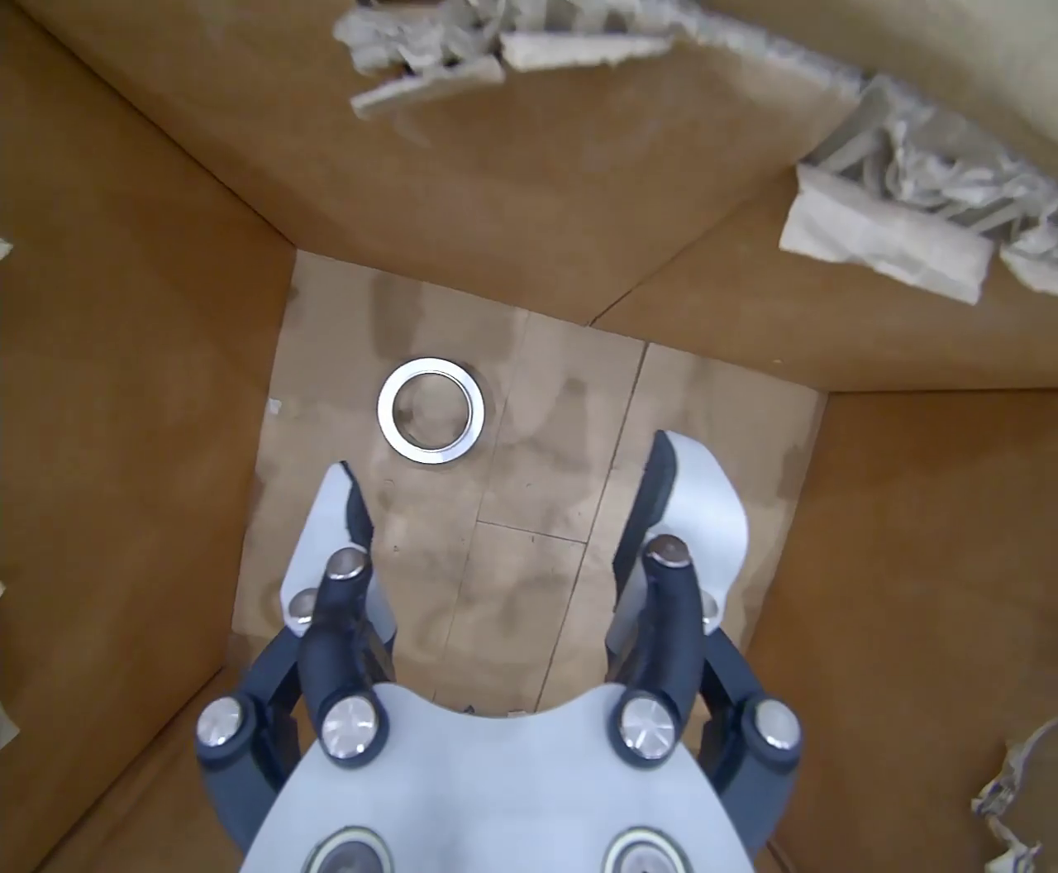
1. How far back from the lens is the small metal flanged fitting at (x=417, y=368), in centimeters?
~19.3 centimeters.
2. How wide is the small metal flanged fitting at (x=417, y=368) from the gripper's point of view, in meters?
~0.051 meters.
